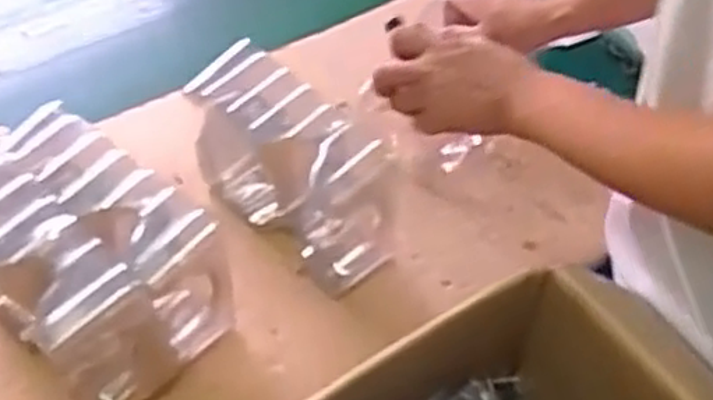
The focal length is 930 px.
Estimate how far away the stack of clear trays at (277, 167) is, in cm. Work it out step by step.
Endpoints: (185, 86), (391, 257)
Actual size ≈ 22.0 cm
Size in pixels = sqrt((391 - 185)^2 + (257 - 86)^2) = 268 px
Distance = focal length * actual size / size in pixels = 930 * 22.0 / 268 = 76.3 cm
